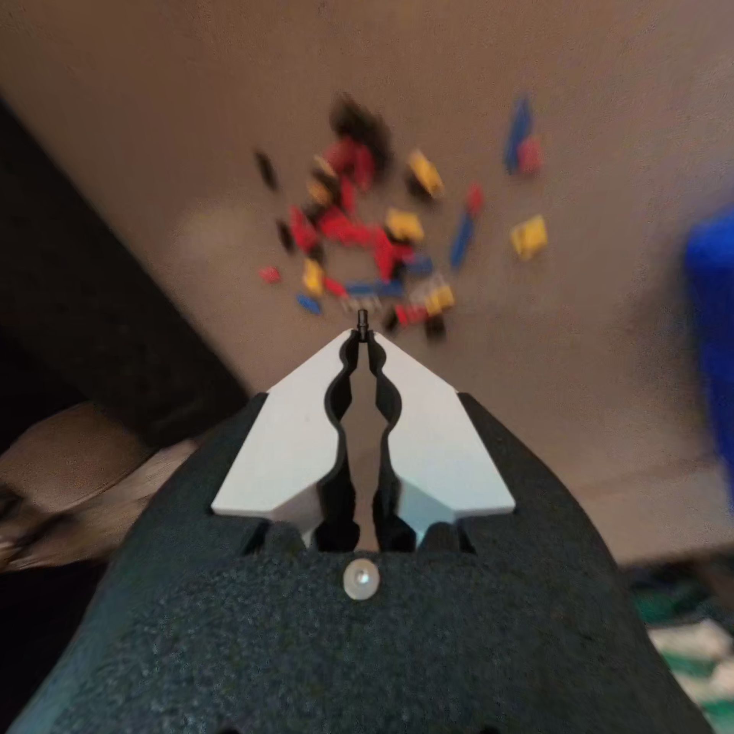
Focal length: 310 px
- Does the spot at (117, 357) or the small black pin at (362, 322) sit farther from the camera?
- The spot at (117, 357).
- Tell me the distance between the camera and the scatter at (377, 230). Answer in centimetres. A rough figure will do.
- 17 cm.
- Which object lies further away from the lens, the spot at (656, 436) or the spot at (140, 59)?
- The spot at (656, 436).
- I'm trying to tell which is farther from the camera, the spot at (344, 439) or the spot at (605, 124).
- The spot at (605, 124).
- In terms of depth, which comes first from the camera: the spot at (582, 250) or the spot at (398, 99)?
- The spot at (398, 99).
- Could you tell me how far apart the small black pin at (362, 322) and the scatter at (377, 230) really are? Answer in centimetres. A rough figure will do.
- 6 cm.
